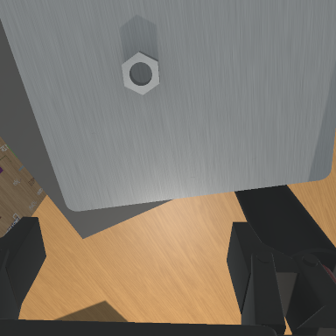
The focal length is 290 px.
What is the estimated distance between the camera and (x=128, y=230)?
1.437 m

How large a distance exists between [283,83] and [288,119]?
0.121ft

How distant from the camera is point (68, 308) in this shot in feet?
5.494

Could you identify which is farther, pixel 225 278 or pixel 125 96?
pixel 225 278

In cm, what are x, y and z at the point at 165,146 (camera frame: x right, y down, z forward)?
(-0.2, -2.3, 30.7)

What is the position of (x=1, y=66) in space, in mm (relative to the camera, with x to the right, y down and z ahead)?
(-157, -96, 270)

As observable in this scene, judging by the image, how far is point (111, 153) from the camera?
310mm

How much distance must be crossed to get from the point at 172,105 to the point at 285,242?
0.746 ft

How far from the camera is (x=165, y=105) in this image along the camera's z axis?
288 millimetres

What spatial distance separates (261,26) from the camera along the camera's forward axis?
10.20 inches

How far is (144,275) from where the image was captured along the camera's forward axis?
1569 millimetres

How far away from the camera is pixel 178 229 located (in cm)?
143.7

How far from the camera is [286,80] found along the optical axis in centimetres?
27.9

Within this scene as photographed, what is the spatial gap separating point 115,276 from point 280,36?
1.537 metres

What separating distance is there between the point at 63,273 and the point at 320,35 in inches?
63.96

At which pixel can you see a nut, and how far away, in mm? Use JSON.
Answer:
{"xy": [132, 81], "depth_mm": 264}
